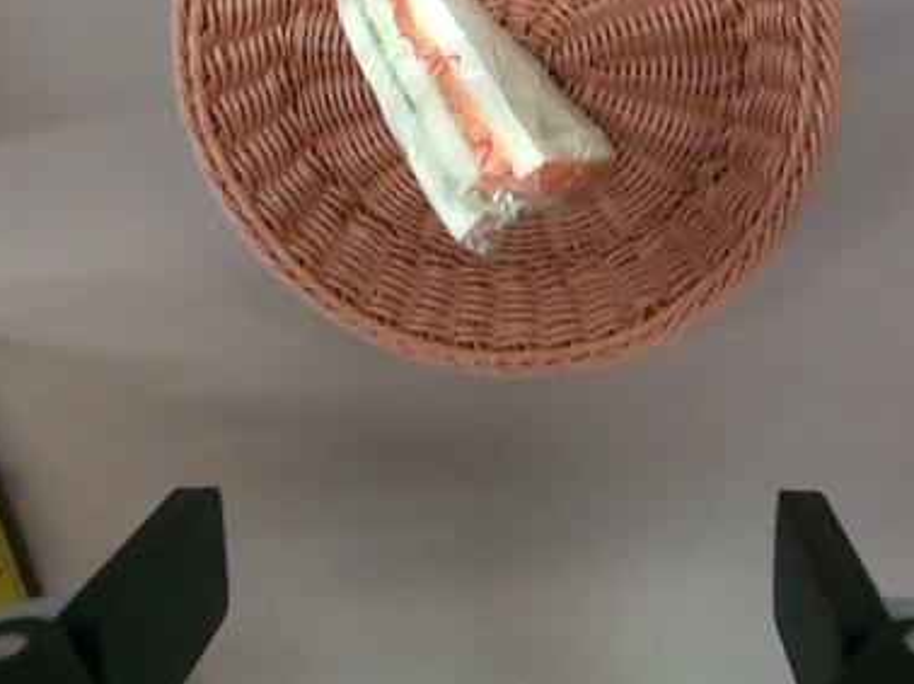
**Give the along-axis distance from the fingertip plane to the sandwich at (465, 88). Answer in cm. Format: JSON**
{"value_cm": 21.5}

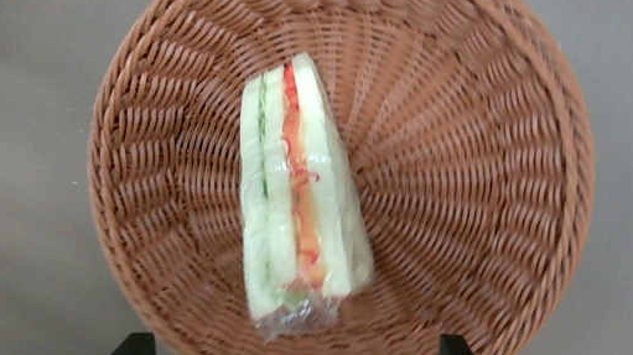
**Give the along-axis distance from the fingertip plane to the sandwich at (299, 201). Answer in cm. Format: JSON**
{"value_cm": 7.5}

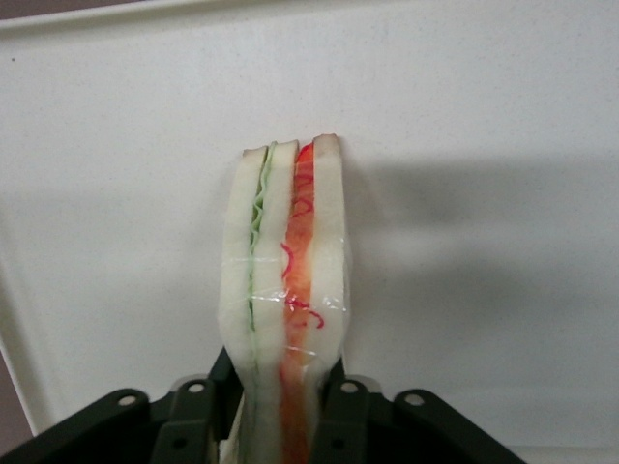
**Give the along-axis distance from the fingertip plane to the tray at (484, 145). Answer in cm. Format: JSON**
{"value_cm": 2.3}

